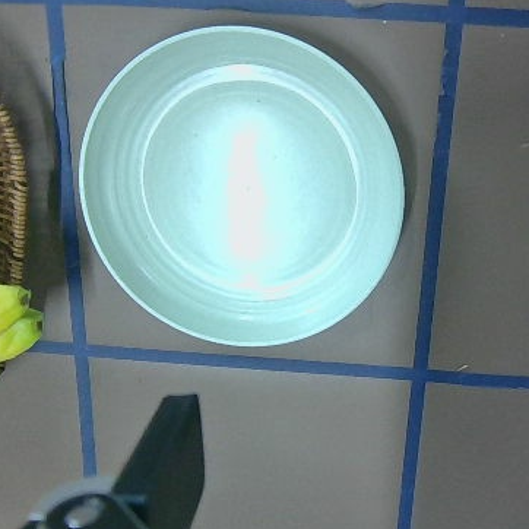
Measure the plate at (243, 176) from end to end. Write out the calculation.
True size ≈ 19.4 cm
Edges: (81, 186), (402, 186)
Size in pixels = 402 − 81 = 321 px
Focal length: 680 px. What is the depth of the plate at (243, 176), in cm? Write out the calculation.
Depth = focal length × true size ÷ size in pixels = 680 × 19.4 ÷ 321 = 41.1 cm
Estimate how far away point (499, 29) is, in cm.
39.6
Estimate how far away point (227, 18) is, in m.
0.402
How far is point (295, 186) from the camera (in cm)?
42.5
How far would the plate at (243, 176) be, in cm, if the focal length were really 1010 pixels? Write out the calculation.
Depth = focal length × true size ÷ size in pixels = 1010 × 19.4 ÷ 321 = 61.0 cm
